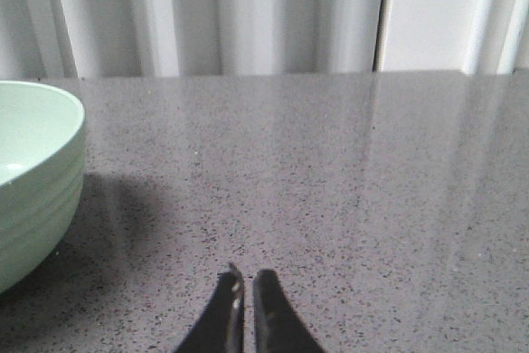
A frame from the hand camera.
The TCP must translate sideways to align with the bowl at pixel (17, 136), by 16.7 cm left.
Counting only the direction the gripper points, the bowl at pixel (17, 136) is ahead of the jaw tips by 23.0 cm.
